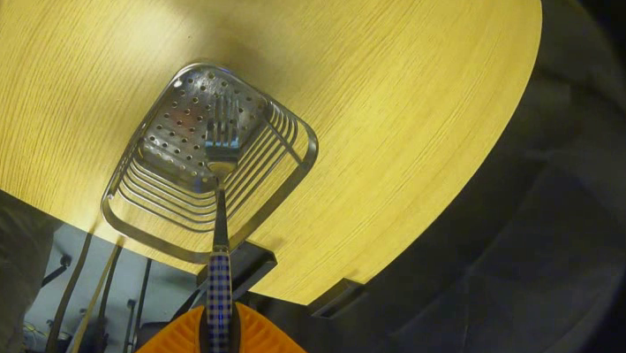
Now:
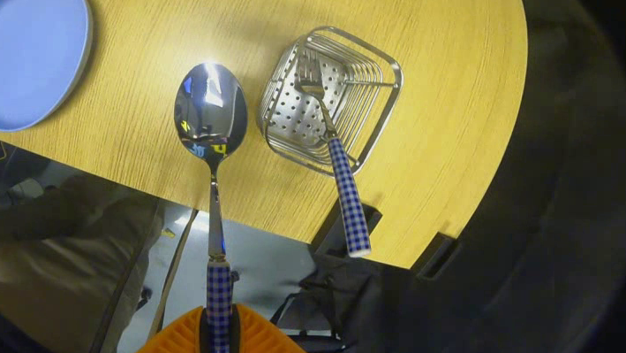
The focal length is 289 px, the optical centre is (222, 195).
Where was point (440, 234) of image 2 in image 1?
[345, 279]
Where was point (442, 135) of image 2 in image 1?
[373, 185]
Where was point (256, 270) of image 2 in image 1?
hidden
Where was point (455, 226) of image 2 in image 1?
[364, 274]
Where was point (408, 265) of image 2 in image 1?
[305, 303]
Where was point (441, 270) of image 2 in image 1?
[339, 311]
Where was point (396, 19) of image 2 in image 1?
[363, 39]
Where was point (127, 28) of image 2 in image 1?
[17, 20]
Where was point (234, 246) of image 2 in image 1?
hidden
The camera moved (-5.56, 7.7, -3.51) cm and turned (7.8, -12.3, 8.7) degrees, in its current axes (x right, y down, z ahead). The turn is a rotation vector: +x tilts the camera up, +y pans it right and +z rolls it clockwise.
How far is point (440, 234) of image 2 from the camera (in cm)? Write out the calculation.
In image 1: (345, 279)
Lens distortion: too large to triangulate
Depth by eye ≈ 31.5 cm
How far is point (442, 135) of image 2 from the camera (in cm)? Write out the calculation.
In image 1: (373, 185)
Lens distortion: too large to triangulate
Depth by eye ≈ 26.7 cm
